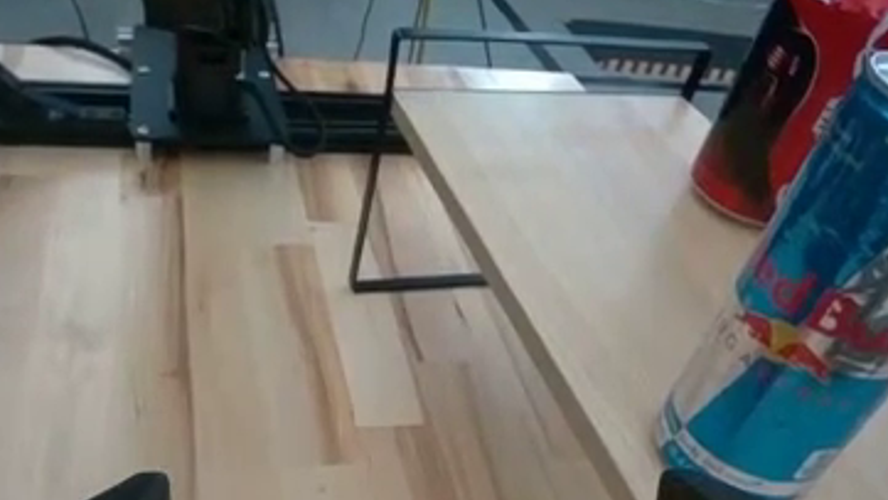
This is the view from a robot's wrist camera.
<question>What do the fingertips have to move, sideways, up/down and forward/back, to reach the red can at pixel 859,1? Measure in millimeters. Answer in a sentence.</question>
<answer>Along the gripper's own axes, the red can at pixel 859,1 is offset from the fingertips by 197 millimetres right, 80 millimetres up and 257 millimetres forward.</answer>
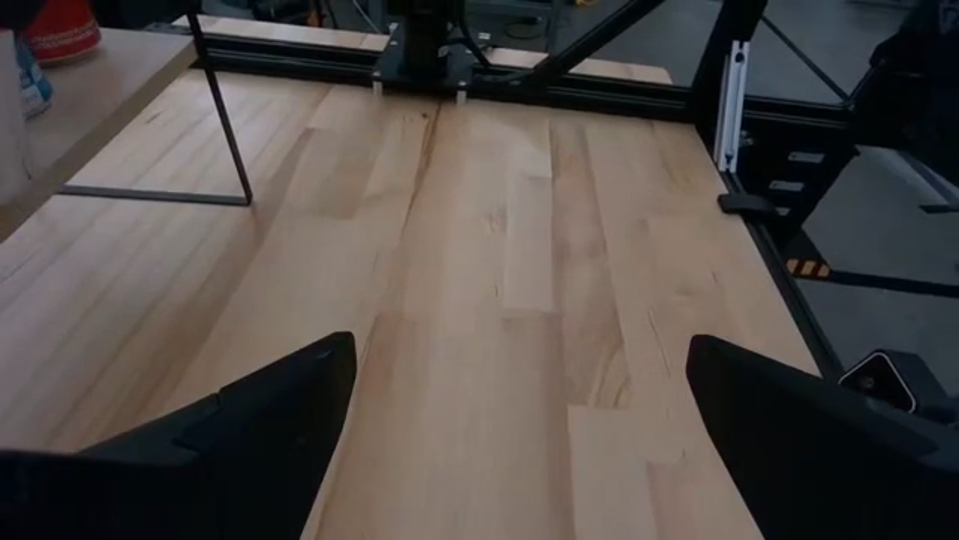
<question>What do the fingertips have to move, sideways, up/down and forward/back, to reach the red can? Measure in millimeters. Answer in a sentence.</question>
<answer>Along the gripper's own axes, the red can is offset from the fingertips by 255 millimetres left, 90 millimetres up and 211 millimetres forward.</answer>
